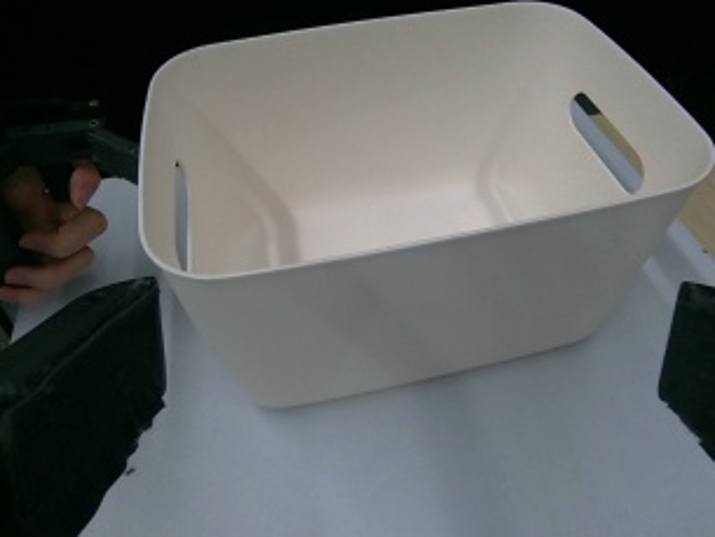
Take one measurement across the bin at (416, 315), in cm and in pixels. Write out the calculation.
Actual size ≈ 22.4 cm
Edges: (398, 18), (457, 370)
Size in the image = √((457 - 398)² + (370 - 18)²) = 357 px
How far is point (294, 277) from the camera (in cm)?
20.1
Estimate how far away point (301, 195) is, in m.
0.406
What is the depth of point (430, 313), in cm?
24.9
